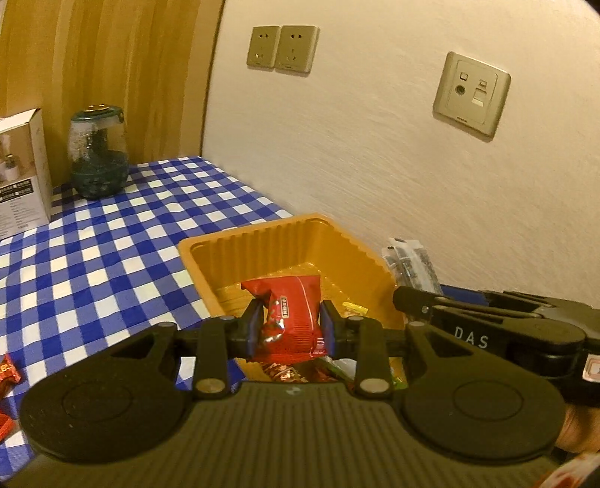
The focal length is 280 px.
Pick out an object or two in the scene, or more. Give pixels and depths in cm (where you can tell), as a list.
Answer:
- dark green glass jar (98, 154)
- cream wall (375, 169): 38.2 cm
- orange tray (210, 248): 30.6 cm
- white box (23, 173)
- red snack packet (296, 315): 13.5 cm

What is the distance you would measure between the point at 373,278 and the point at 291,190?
0.246 meters

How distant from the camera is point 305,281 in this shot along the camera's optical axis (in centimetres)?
15.2

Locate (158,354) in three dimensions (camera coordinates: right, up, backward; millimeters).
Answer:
(-39, -35, -71)

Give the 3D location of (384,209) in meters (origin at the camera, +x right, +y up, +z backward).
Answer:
(0.134, 0.040, -0.390)

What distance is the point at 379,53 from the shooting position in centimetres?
31.5

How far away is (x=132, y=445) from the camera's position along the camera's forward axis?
0.036 metres

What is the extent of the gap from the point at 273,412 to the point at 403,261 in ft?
0.597

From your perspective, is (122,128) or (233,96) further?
(233,96)

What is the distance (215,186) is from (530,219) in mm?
548

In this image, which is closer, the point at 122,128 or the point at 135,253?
the point at 135,253

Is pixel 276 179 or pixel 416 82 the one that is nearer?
pixel 416 82

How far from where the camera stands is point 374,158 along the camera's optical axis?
37.9cm

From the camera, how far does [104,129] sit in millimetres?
383

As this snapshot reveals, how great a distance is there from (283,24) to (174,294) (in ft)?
1.584

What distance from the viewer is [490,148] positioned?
0.259m

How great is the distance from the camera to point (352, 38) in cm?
33.3

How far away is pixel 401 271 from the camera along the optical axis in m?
0.208
